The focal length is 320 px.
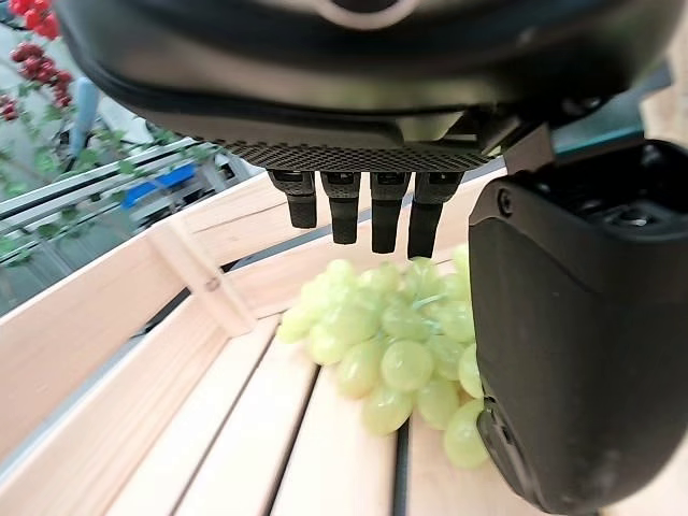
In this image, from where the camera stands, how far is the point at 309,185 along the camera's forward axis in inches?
5.77

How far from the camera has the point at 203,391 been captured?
296mm

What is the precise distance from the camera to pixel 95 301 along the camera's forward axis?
10.74 inches

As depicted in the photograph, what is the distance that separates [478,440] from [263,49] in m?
0.148

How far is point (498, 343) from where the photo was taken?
80mm

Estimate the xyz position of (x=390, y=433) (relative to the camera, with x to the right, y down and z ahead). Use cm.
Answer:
(1.6, 8.5, 17.0)

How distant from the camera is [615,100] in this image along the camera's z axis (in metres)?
0.053

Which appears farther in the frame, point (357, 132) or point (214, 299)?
point (214, 299)

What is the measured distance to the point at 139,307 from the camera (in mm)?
298

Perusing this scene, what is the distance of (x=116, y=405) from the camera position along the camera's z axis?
0.253 meters

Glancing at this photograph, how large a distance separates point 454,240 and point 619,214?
242 millimetres

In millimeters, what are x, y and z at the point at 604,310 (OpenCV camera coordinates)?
(39, 7, 53)

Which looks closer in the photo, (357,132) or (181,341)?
(357,132)

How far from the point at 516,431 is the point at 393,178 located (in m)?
0.096

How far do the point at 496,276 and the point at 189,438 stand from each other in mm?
267

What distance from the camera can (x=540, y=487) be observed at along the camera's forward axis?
0.077 m

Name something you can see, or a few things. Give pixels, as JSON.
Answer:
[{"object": "grapes", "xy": [395, 347]}]

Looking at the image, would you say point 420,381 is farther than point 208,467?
No
